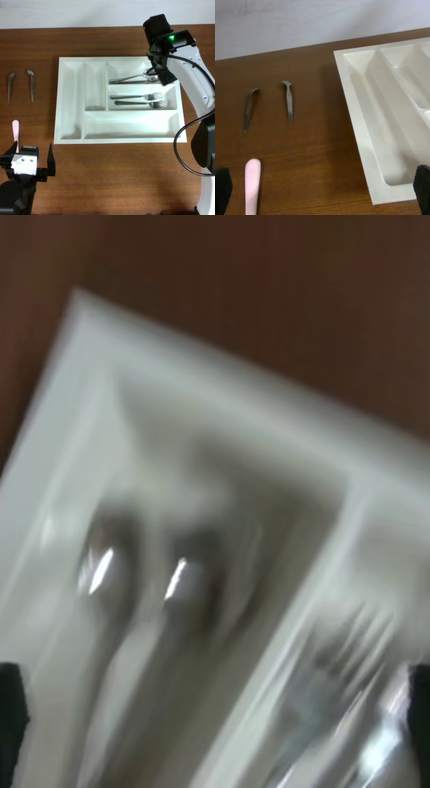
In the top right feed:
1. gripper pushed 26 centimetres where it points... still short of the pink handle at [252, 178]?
nope
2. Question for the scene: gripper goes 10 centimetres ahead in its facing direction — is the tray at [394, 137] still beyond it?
yep
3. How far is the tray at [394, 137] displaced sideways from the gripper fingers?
right 10.7 centimetres
